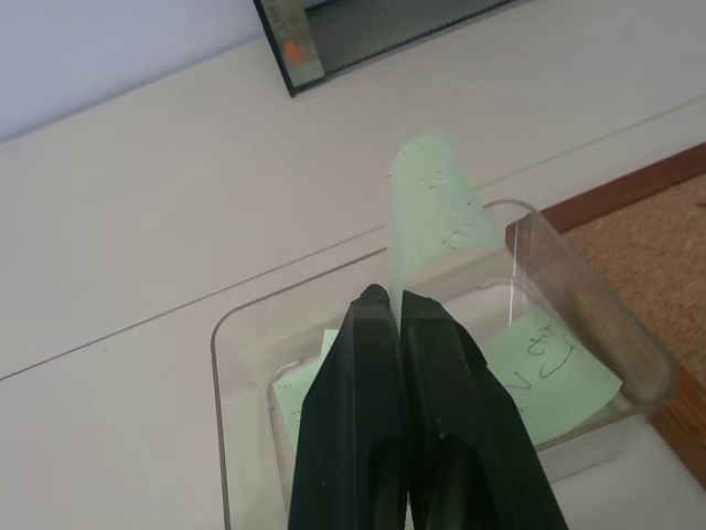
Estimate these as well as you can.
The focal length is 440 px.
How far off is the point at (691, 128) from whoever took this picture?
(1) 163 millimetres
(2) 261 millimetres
(2)
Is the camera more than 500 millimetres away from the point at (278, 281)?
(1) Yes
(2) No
(2)
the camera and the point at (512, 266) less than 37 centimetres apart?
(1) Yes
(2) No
(1)
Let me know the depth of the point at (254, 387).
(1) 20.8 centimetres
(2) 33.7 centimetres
(1)
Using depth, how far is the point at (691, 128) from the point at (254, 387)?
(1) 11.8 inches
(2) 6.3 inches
(1)
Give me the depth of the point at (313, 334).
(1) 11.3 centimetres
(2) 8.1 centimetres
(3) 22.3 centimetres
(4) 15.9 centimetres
(3)
